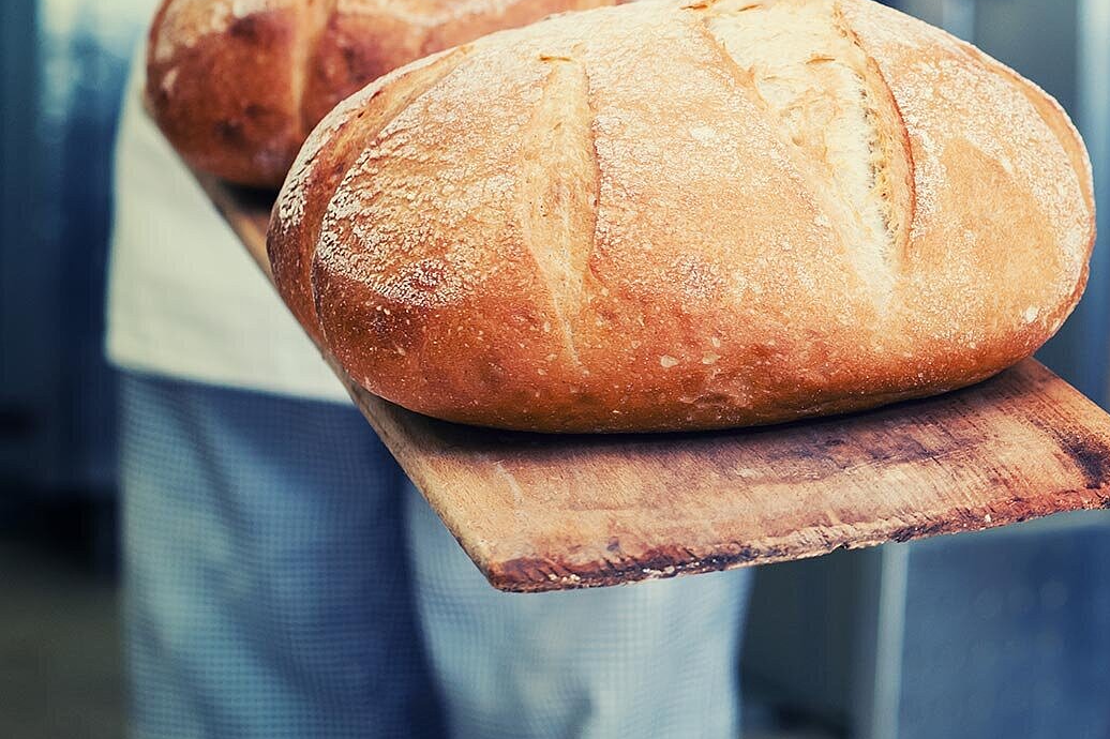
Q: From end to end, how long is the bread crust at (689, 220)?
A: I make the bread crust at (689, 220) about 29.1 cm.
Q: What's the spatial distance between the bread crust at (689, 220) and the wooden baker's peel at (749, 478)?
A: That's roughly 9.1 cm.
